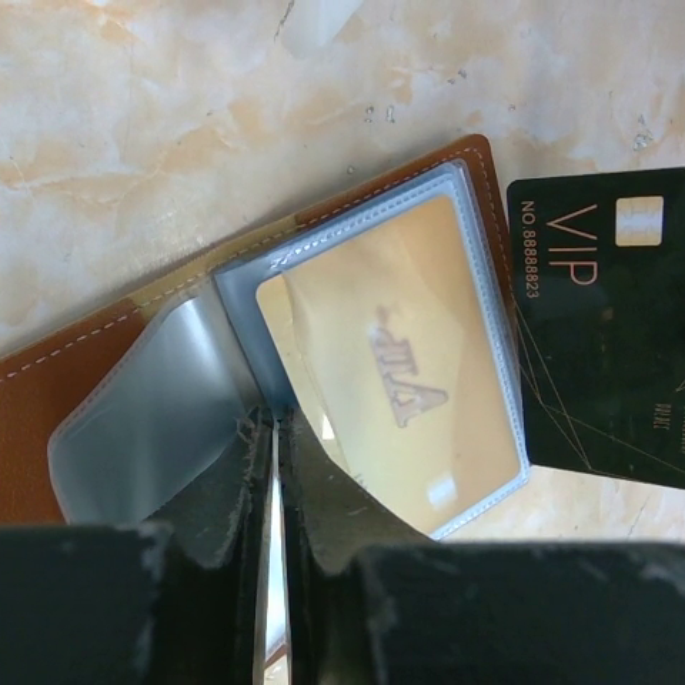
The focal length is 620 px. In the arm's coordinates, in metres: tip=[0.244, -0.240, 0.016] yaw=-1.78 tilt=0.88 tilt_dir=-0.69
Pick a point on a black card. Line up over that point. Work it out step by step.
Black card: at (652, 249)
Going straight down, the gripper lands at: (261, 417)
Error right in the image ≈ 0.065 m
Error up in the image ≈ 0.041 m
Image right, in the arm's axes = (cos(yaw), sin(yaw)) = (cos(-1.78), sin(-1.78)) = (-0.208, -0.978)
Image up, in the arm's axes = (-sin(yaw), cos(yaw)) = (0.978, -0.208)
Move = error right × image right + error up × image up = 0.065 × (-0.208, -0.978) + 0.041 × (0.978, -0.208) = (0.027, -0.072) m
New position = tip + move = (0.244, -0.240) + (0.027, -0.072) = (0.271, -0.312) m
Distance to move = √(0.027² + (-0.072)²) = 0.077 m
Lined up before the move (within 0.02 m)? 0.077 ≥ 0.02, so no
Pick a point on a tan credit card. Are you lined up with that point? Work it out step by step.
Tan credit card: at (371, 310)
Going straight down, the gripper lands at: (261, 417)
Error right in the image ≈ 0.020 m
Error up in the image ≈ 0.027 m
Image right, in the arm's axes = (cos(yaw), sin(yaw)) = (cos(-1.78), sin(-1.78)) = (-0.208, -0.978)
Image up, in the arm's axes = (-sin(yaw), cos(yaw)) = (0.978, -0.208)
Move = error right × image right + error up × image up = 0.020 × (-0.208, -0.978) + 0.027 × (0.978, -0.208) = (0.022, -0.025) m
New position = tip + move = (0.244, -0.240) + (0.022, -0.025) = (0.266, -0.265) m
Distance to move = √(0.022² + (-0.025)²) = 0.033 m
Lined up (within 0.02 m)? 0.033 ≥ 0.02, so no
